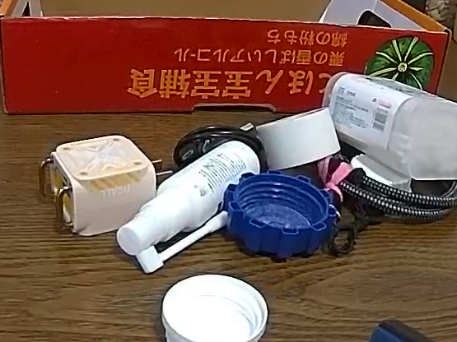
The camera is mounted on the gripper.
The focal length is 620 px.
Input: Determine the physical width of the blue scalloped cap at 281,214. Give it in inches. Reply in plain English.
Output: I'd estimate 2.1 inches.
Input: Which is more close to camera, the blue scalloped cap at 281,214 or the red cardboard box at 88,35? Reply in plain English.
Output: The blue scalloped cap sits closer.
Input: Find the distance between the white tape roll at 299,140 and the camera. Give it in inches. Reply in plain English.
Output: The white tape roll at 299,140 sits about 13.3 inches away.
